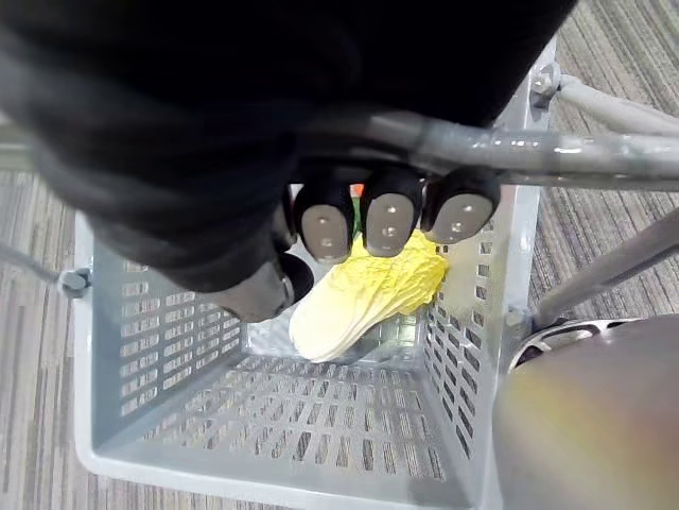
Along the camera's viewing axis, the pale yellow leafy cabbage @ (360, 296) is 34.7 centimeters out.
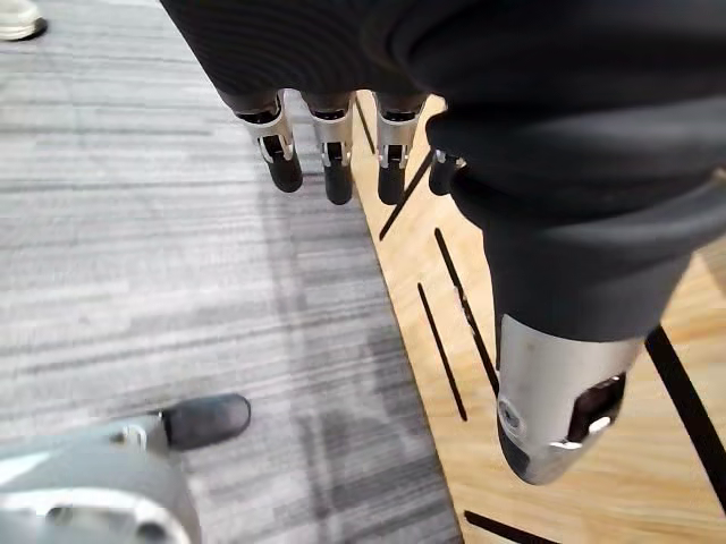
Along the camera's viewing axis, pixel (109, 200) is 64.5 centimeters out.
